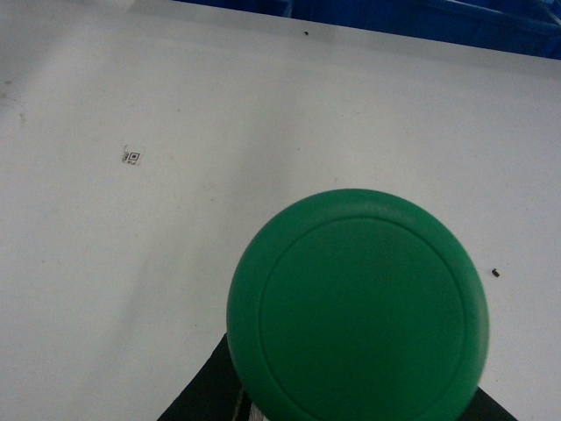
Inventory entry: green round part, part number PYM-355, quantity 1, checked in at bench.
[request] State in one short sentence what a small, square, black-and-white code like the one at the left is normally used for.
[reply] It is normally scanned by a camera to read information.
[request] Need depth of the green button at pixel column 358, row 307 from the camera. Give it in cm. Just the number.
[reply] 6.1
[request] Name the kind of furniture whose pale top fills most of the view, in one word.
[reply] Table
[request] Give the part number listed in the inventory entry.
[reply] PYM-355
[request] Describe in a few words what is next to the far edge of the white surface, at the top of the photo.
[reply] Something dark blue
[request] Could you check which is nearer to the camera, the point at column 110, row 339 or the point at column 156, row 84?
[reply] point at column 110, row 339
